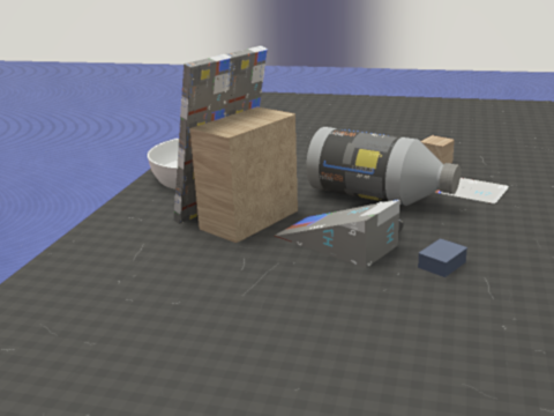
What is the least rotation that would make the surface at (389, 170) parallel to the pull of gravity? Around 19 degrees.
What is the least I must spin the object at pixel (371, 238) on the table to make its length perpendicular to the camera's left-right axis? Around 48 degrees.
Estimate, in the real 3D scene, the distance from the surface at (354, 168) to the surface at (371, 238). Around 13 centimetres.
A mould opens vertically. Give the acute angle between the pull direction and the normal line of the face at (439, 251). Around 0 degrees.
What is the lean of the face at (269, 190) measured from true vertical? Around 0 degrees.
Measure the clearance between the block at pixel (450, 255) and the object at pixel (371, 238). Around 4 centimetres.
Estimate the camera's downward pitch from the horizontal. Around 24 degrees.
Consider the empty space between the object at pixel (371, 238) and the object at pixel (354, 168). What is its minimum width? Around 5 centimetres.
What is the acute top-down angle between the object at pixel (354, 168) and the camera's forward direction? Around 58 degrees.
